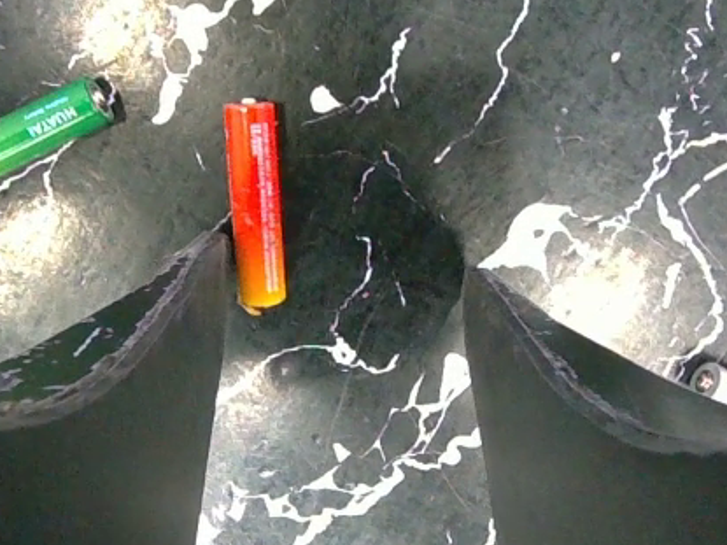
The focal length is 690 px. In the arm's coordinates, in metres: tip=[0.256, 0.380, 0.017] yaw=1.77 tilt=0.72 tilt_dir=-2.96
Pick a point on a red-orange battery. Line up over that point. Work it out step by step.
Red-orange battery: at (249, 121)
Spot straight below the gripper: (350, 281)
Offset right in the picture ≈ -0.020 m
Offset up in the picture ≈ 0.036 m
Picture right, in the arm's axes = (cos(yaw), sin(yaw)) = (cos(1.77), sin(1.77)) = (-0.198, 0.980)
Picture up, in the arm's axes = (-sin(yaw), cos(yaw)) = (-0.980, -0.198)
Move = offset right · picture right + offset up · picture up = -0.020 · (-0.198, 0.980) + 0.036 · (-0.980, -0.198) = (-0.031, -0.027) m
Target = tip + move = (0.256, 0.380) + (-0.031, -0.027) = (0.225, 0.353) m
Distance to move = √((-0.031)² + (-0.027)²) = 0.041 m
Lined up to begin with (within 0.02 m)? 0.041 ≥ 0.02, so no
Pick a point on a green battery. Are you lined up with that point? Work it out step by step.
Green battery: at (77, 109)
Spot straight below the gripper: (350, 281)
Offset right in the picture ≈ -0.054 m
Offset up in the picture ≈ 0.039 m
Picture right, in the arm's axes = (cos(yaw), sin(yaw)) = (cos(1.77), sin(1.77)) = (-0.198, 0.980)
Picture up, in the arm's axes = (-sin(yaw), cos(yaw)) = (-0.980, -0.198)
Move = offset right · picture right + offset up · picture up = -0.054 · (-0.198, 0.980) + 0.039 · (-0.980, -0.198) = (-0.028, -0.061) m
Target = tip + move = (0.256, 0.380) + (-0.028, -0.061) = (0.228, 0.319) m
Distance to move = √((-0.028)² + (-0.061)²) = 0.067 m
Lined up (within 0.02 m)? 0.067 ≥ 0.02, so no
